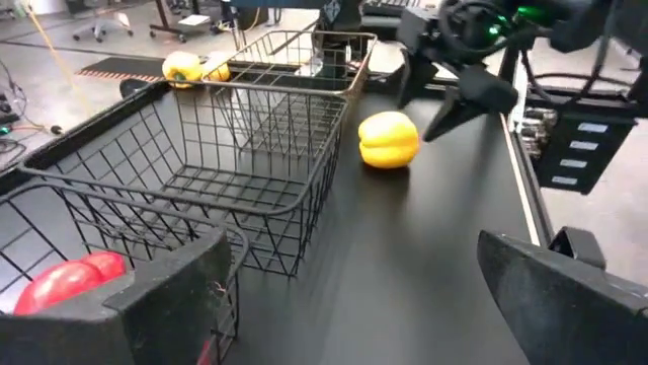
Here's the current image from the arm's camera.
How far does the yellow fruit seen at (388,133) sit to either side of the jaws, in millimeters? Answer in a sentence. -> The side-to-side move that centers the gripper on the yellow fruit seen at (388,133) is 73 mm right.
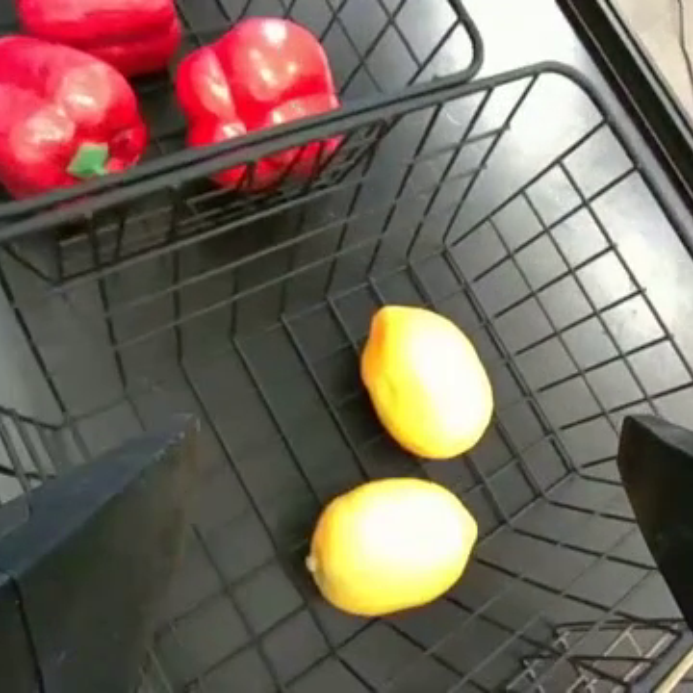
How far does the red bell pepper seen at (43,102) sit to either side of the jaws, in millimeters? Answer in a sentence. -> The side-to-side move that centers the gripper on the red bell pepper seen at (43,102) is 147 mm left.
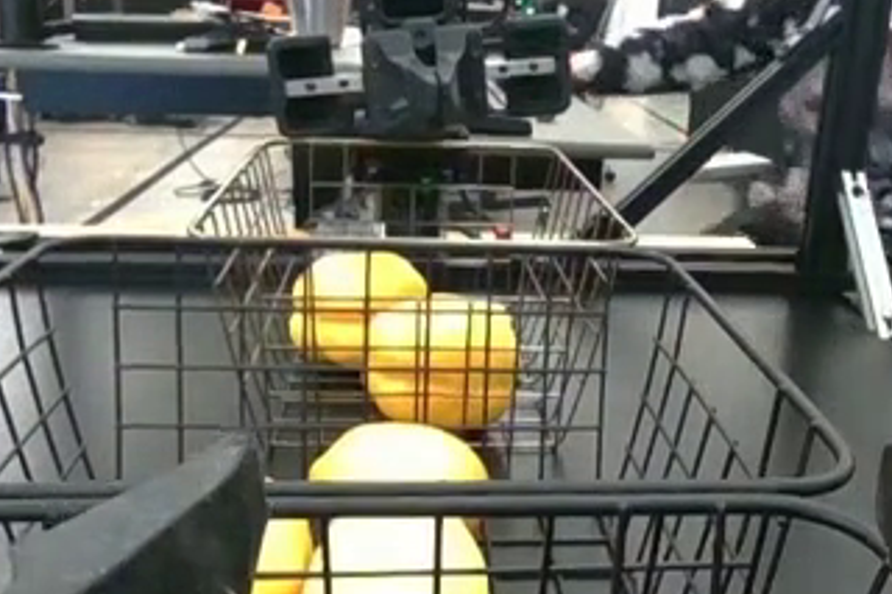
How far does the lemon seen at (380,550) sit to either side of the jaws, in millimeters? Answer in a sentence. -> The side-to-side move that centers the gripper on the lemon seen at (380,550) is 50 mm left.
